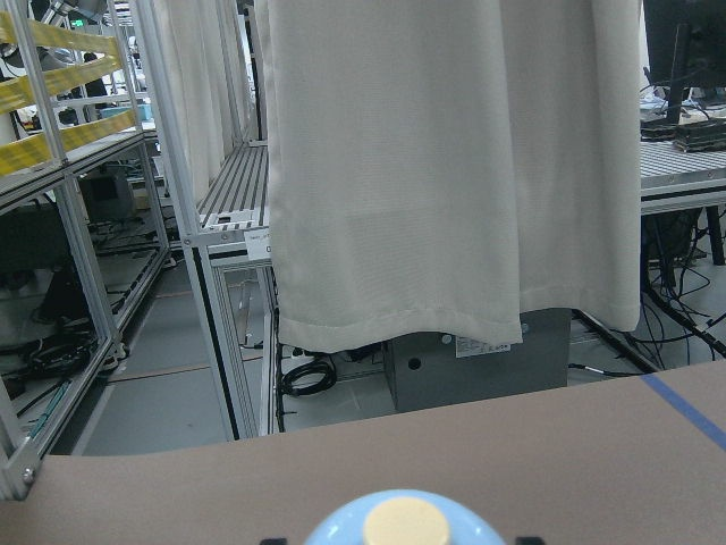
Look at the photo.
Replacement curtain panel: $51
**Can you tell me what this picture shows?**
It shows a workshop or lab-like space with metal-framed racks, a large pale curtain, a dark grey box on the floor and many loose cables, seen over a brown surface.

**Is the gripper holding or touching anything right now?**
It doesn't appear to be holding anything, though a round light blue object with a cream centre is partly visible at the bottom edge.

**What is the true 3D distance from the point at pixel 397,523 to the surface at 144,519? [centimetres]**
roughly 17.9cm

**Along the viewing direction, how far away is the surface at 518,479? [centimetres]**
Roughly 27.2cm.

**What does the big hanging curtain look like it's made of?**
It looks like it's made of woven fabric.

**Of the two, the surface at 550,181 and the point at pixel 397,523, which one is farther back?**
The surface at 550,181.

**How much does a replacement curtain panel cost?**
$51

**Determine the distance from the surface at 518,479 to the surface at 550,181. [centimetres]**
73.4cm or so.

